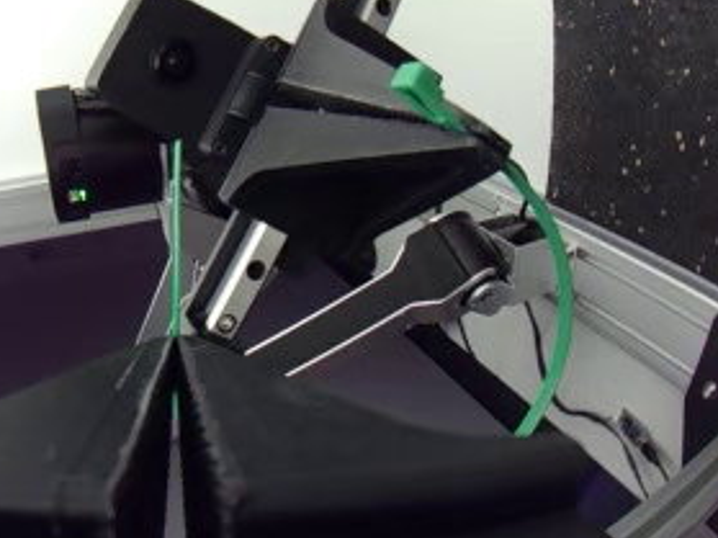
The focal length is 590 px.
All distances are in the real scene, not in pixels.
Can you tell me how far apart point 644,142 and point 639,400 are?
0.754ft

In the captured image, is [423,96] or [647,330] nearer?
[423,96]

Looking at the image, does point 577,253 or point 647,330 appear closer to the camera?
point 647,330

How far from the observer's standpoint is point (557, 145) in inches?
20.61

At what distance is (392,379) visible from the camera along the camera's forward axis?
2.029 metres

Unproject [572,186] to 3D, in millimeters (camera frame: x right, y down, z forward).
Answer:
(204, -69, 522)

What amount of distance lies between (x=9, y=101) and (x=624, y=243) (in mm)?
705

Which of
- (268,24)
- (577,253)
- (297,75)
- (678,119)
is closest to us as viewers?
(297,75)

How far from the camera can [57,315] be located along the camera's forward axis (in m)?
2.262

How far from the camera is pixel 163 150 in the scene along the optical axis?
0.237m

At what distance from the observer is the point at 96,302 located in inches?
93.68

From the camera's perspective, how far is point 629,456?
1.627 ft

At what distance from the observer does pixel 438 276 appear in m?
0.451

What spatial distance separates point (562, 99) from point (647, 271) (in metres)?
0.172

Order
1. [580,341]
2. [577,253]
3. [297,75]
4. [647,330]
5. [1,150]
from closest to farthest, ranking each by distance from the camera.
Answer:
[297,75] < [647,330] < [577,253] < [580,341] < [1,150]

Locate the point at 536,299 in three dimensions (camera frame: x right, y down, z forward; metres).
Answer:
(0.192, 0.036, 0.609)

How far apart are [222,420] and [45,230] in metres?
0.715

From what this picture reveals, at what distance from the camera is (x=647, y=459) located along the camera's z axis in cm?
47.7

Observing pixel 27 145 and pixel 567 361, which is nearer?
pixel 567 361

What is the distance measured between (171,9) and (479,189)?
47.6cm

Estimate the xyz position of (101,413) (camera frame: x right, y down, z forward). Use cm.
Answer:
(-2.8, 1.7, 6.1)

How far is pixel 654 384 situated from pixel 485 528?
0.518m

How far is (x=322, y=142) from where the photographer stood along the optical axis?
0.472 feet
